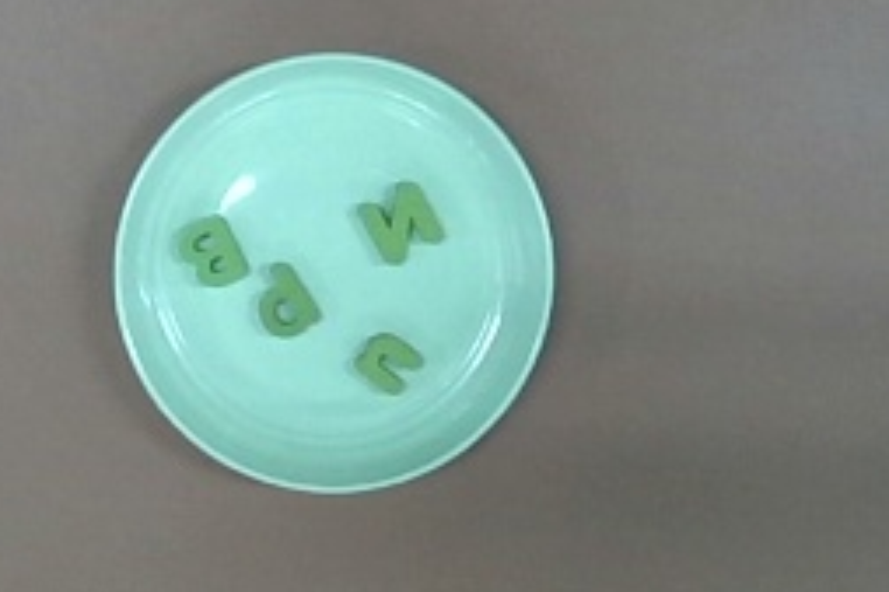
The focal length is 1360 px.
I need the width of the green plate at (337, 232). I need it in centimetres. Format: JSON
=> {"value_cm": 19.9}
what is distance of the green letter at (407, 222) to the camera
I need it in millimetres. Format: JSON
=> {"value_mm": 637}
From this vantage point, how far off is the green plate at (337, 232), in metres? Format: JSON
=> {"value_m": 0.640}
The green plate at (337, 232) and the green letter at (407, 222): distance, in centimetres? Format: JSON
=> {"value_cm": 3.3}
